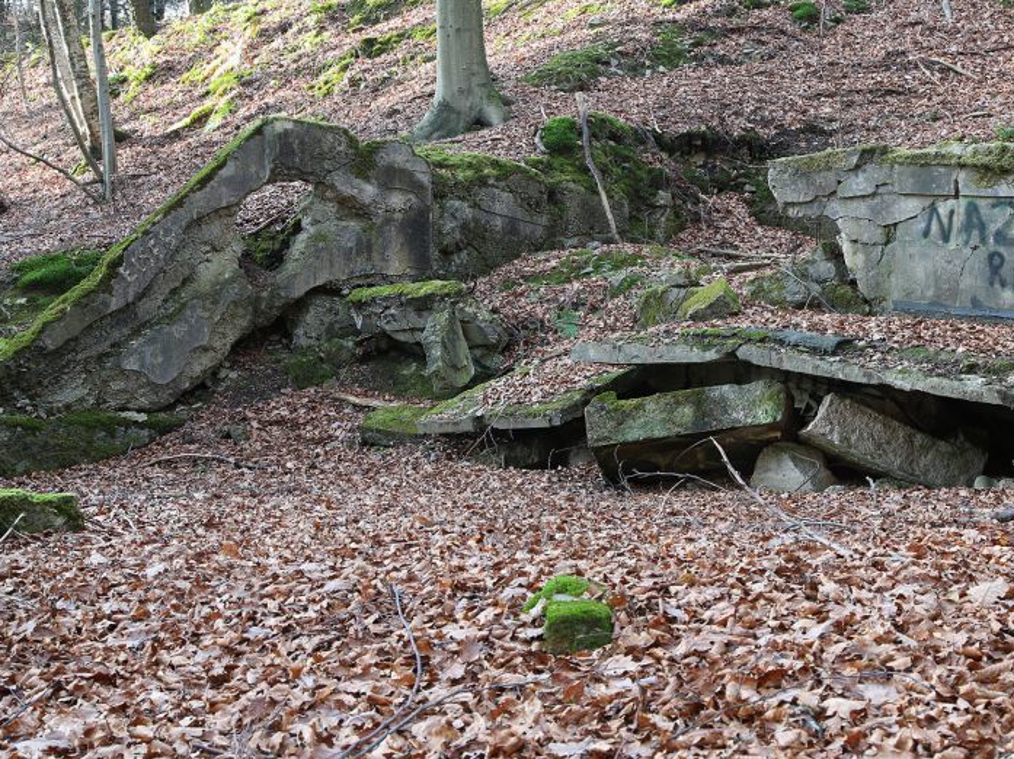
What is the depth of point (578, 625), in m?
5.11
